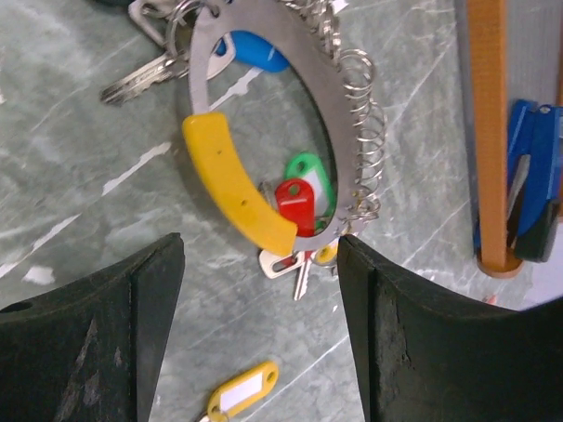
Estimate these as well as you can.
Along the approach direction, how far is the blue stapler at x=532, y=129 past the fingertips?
6.9 in
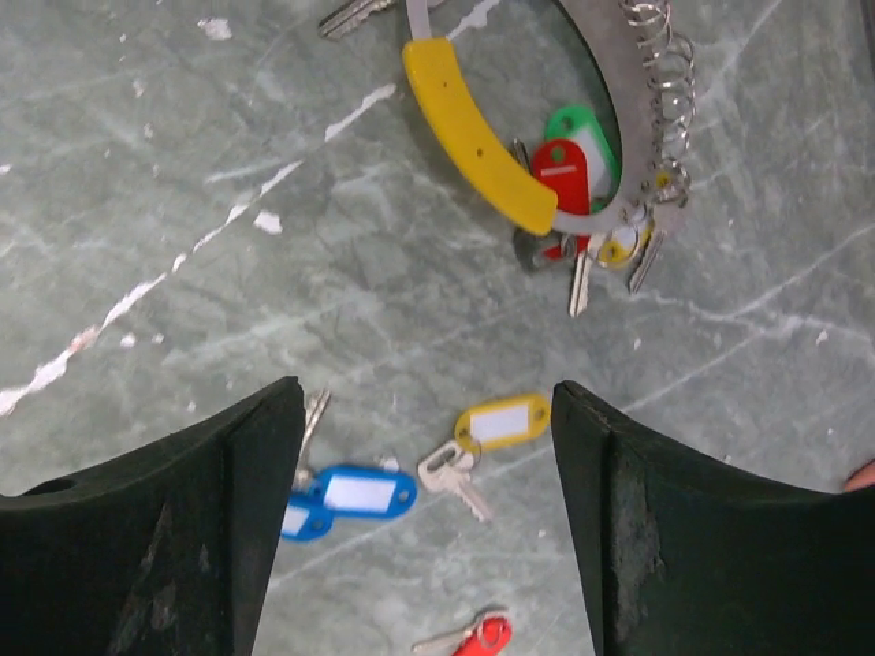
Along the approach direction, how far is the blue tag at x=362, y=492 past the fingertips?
0.2 in
